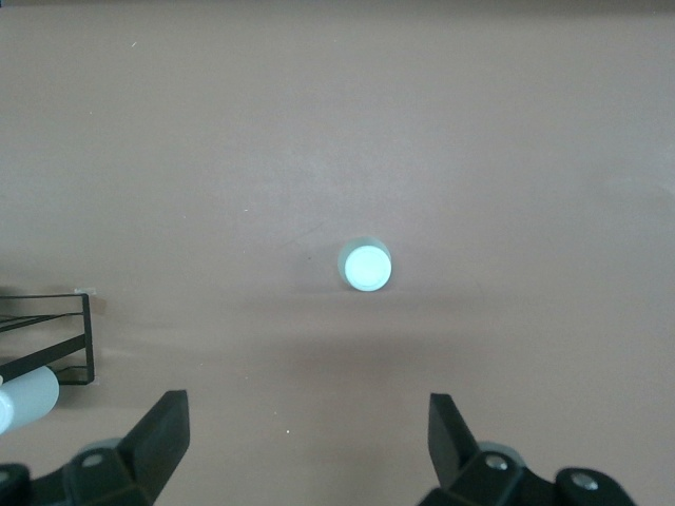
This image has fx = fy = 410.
viewer distance to the light blue cup at pixel column 364, row 260	49 cm
side shift to align with the light blue cup at pixel column 364, row 260	right by 4 cm
Wrist image vertical direction from the tool axis for the light blue cup at pixel column 364, row 260	up
